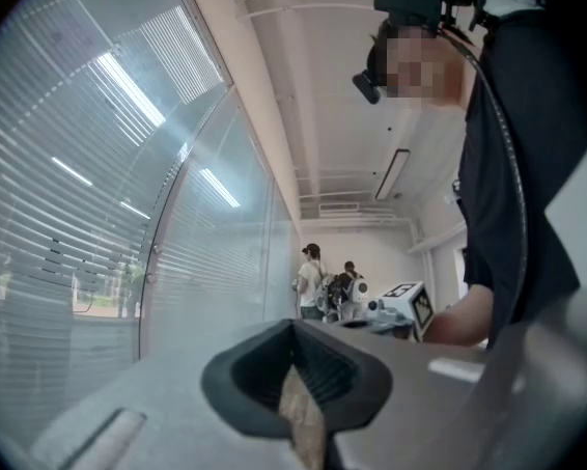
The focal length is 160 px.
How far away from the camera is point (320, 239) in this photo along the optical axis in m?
3.453

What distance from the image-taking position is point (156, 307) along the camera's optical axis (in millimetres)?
369

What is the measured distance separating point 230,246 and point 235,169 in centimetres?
51.3

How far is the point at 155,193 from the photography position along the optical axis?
1.366 ft

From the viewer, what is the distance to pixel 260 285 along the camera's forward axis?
4.164 ft

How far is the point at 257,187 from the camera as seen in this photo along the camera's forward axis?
1.317 metres

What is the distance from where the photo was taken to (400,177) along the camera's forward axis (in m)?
2.674

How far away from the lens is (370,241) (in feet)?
10.676

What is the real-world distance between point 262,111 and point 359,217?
274.3cm

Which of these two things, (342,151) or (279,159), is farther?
(342,151)

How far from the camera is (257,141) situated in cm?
131.3

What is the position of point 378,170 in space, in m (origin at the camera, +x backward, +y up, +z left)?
(-2.886, 1.307, -1.713)

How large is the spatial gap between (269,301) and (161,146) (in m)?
1.414

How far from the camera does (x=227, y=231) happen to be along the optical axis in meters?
0.851

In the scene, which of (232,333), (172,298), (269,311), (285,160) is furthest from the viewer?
(285,160)

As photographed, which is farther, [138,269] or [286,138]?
[286,138]

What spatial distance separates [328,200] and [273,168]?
7.091ft

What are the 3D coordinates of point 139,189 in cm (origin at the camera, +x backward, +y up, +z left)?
(-35.9, 15.4, 48.4)

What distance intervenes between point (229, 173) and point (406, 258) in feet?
11.886

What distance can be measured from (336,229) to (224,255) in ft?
9.833

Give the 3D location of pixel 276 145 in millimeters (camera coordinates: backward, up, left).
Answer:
(-1870, 1154, 207)

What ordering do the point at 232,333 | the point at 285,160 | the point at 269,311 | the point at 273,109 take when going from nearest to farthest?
the point at 232,333 < the point at 269,311 < the point at 273,109 < the point at 285,160
